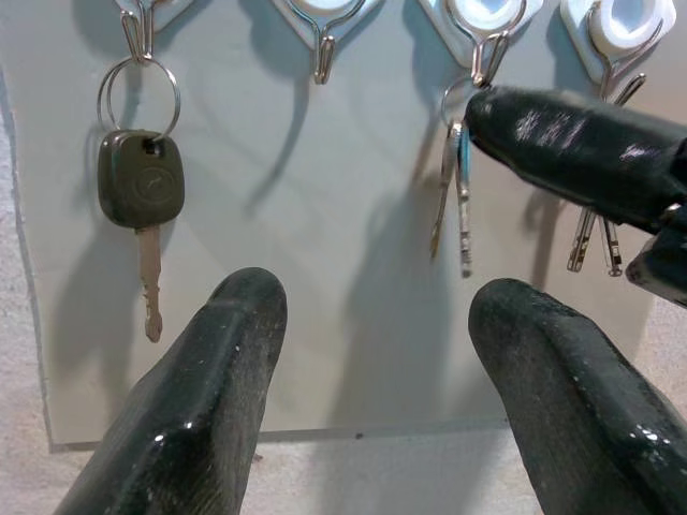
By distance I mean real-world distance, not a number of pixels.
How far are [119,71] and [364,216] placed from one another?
10.4cm

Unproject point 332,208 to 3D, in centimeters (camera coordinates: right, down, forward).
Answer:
(-0.6, -2.0, 18.1)

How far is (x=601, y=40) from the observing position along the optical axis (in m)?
0.175

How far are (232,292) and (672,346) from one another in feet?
0.852

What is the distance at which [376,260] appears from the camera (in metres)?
0.191

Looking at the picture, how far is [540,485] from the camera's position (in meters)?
0.076

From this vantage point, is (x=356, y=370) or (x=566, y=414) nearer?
(x=566, y=414)

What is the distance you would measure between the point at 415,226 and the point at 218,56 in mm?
102

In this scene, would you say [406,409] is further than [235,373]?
Yes

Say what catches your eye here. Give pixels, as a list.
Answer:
- keys (465, 204)

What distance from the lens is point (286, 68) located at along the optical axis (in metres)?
0.162

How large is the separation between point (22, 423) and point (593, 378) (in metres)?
0.221

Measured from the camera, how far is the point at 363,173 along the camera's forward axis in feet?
0.587

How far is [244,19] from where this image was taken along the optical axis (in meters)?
0.154

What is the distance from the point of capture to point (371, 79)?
168mm

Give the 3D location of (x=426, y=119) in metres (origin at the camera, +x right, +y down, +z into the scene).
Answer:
(0.032, -0.055, 0.177)

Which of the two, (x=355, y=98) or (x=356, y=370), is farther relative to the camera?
(x=356, y=370)

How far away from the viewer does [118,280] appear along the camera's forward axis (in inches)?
6.79
